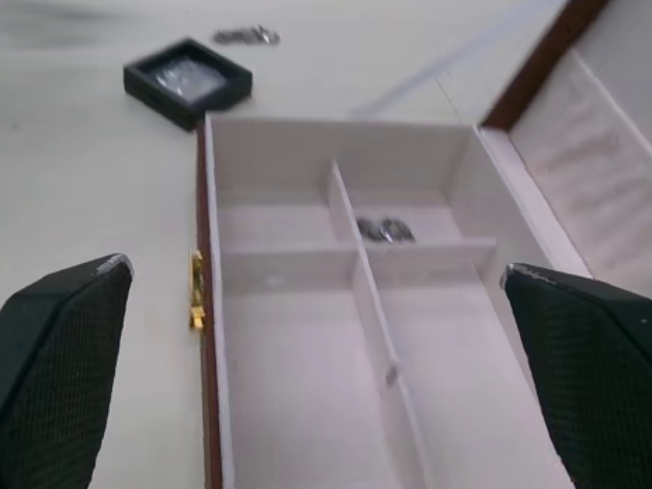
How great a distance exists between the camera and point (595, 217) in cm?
28.6

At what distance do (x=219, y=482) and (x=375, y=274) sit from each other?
149 mm

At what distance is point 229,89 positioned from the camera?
1.288ft

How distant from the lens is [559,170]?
1.010ft

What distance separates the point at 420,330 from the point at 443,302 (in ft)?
0.08

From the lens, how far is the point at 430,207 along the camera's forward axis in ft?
1.18

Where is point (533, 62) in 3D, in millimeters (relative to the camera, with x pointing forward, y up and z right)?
(319, 103, 117)

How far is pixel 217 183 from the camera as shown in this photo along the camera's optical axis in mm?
325

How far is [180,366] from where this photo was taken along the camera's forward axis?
262 millimetres

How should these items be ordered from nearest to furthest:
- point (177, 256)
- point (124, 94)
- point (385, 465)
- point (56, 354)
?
point (56, 354)
point (385, 465)
point (177, 256)
point (124, 94)

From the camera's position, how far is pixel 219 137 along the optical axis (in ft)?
1.00

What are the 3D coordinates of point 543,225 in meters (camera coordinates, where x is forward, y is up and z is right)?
(0.302, 0.010, 0.114)

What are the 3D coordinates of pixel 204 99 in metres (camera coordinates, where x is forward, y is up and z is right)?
(0.375, 0.101, -0.085)

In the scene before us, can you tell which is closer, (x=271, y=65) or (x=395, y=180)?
(x=395, y=180)

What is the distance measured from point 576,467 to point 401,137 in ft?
0.87

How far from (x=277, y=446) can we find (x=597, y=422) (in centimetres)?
18.3

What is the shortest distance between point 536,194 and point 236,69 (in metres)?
0.23

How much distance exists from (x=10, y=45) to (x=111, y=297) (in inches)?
16.23

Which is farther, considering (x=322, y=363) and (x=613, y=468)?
(x=322, y=363)

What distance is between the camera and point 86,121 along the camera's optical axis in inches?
14.33

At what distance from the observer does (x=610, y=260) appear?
276 millimetres

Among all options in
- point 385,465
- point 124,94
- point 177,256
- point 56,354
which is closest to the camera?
point 56,354

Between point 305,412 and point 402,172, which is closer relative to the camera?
point 305,412
